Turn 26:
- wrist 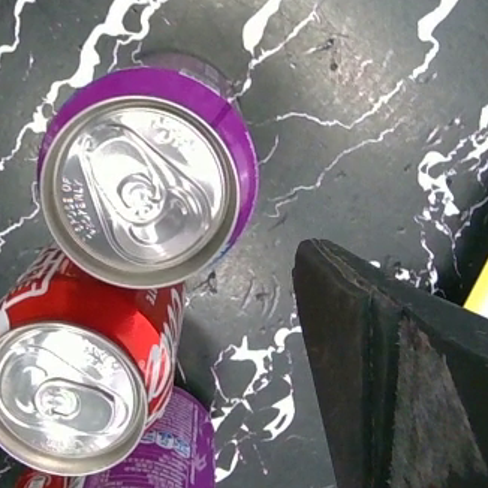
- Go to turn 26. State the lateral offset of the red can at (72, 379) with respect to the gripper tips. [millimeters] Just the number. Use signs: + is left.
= +18
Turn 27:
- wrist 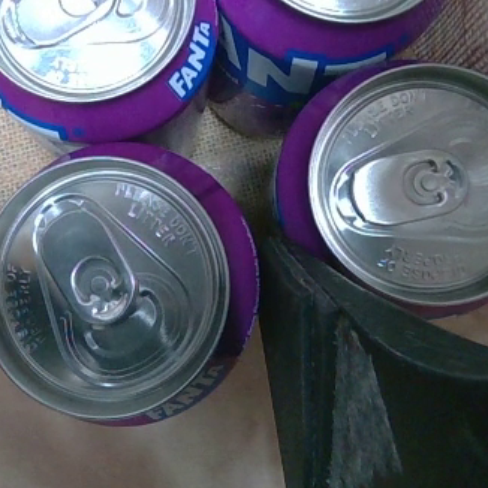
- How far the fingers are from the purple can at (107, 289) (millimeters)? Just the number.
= 27
